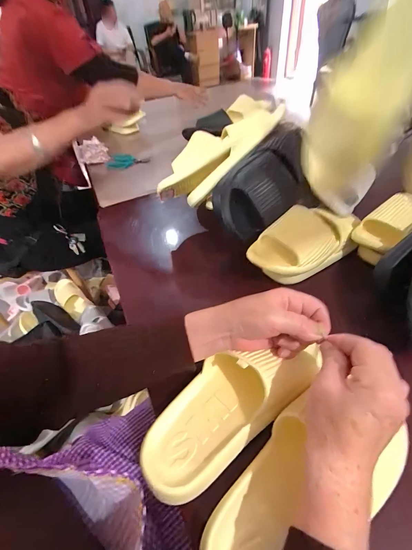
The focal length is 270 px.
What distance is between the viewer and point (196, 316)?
12.06 inches

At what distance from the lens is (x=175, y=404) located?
32.0cm

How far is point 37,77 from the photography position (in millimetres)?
1024

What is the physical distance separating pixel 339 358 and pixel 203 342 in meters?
0.14

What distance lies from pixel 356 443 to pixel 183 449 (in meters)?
0.18

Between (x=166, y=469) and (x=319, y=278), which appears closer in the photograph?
(x=166, y=469)

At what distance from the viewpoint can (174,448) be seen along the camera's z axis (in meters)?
0.29

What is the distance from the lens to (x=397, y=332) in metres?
0.34

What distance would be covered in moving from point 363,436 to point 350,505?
0.05 metres

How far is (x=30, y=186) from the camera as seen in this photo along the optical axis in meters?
0.87

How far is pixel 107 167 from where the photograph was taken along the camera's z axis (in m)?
0.88

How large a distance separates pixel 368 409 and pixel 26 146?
0.74 metres

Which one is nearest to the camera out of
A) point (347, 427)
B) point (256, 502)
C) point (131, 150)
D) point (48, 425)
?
point (347, 427)

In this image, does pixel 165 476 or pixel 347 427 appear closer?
pixel 347 427

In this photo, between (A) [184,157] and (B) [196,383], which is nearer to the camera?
(B) [196,383]

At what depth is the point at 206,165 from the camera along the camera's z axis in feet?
1.70

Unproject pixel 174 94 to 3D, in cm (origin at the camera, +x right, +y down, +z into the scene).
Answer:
(-13.8, -78.9, 116.6)

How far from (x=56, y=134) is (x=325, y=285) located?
0.68 meters

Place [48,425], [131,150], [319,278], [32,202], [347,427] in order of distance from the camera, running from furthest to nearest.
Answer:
[131,150] → [32,202] → [319,278] → [48,425] → [347,427]

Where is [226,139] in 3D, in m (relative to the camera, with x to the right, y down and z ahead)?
(0.040, -0.260, 0.511)

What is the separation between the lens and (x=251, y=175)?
1.473ft

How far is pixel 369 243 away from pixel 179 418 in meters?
0.41

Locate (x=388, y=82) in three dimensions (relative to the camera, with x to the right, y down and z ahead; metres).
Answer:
(0.223, -0.236, 0.326)
